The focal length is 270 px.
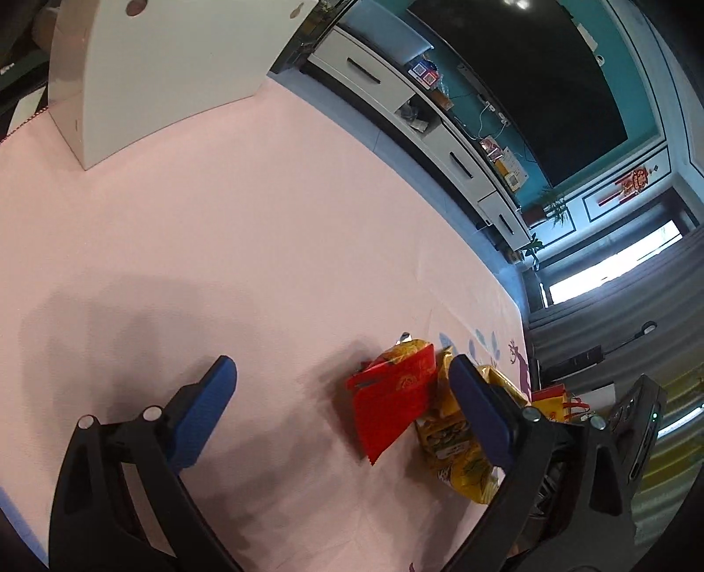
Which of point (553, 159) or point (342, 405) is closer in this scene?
point (342, 405)

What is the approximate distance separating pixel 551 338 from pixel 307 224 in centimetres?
243.3

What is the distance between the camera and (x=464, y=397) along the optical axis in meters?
0.091

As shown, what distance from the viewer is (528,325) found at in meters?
1.925

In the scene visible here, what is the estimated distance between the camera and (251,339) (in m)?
0.124

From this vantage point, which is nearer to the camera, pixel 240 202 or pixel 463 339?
pixel 240 202

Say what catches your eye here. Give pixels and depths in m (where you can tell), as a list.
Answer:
- white box [167, 66]
- red packet [392, 405]: 0.126 m

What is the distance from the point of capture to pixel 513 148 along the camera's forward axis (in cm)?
149.8

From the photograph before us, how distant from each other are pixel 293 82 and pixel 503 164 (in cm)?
153.5

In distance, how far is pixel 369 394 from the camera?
0.125m

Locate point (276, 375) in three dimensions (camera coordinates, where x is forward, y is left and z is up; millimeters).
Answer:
(125, 32, -45)

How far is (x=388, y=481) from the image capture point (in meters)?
0.135

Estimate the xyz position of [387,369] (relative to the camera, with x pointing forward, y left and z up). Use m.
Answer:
(0.126, -0.023, -0.042)

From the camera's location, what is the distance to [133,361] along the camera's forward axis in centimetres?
8.5

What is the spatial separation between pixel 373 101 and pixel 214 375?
1645 mm

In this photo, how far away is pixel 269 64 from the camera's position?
0.541ft

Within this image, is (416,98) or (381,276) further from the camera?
(416,98)

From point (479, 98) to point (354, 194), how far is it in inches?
70.93
